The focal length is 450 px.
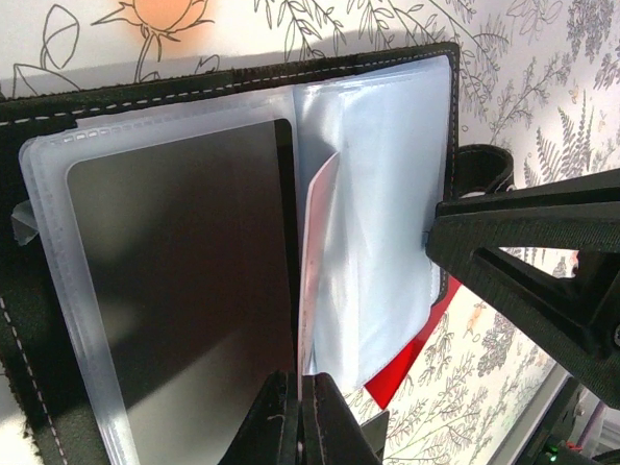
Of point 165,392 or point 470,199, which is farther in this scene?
point 470,199

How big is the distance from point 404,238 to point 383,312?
1.01 inches

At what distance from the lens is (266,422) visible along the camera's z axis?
2.75 inches

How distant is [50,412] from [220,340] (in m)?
0.037

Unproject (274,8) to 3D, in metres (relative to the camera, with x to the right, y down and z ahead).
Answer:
(-0.009, -0.054, 0.108)

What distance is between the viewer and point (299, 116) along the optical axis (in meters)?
0.110

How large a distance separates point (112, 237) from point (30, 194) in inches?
0.60

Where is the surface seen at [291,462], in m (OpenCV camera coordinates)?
(-0.003, 0.032, 0.063)

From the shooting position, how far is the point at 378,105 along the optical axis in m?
0.125

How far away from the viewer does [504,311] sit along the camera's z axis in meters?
0.152

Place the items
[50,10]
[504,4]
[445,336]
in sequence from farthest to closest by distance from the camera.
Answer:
1. [445,336]
2. [504,4]
3. [50,10]

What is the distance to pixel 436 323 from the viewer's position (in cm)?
20.5

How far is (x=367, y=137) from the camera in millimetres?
124

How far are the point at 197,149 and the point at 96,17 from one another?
3.0 cm

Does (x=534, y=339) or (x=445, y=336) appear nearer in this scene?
(x=534, y=339)

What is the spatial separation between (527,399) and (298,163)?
0.339 m

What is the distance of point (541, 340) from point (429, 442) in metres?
0.118

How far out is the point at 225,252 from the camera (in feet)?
0.333

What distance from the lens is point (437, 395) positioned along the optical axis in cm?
23.0

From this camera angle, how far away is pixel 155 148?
0.084m

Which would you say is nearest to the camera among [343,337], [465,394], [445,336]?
[343,337]

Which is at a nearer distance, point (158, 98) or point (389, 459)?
point (158, 98)

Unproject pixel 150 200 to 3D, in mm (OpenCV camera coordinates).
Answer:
(-30, -6, 85)
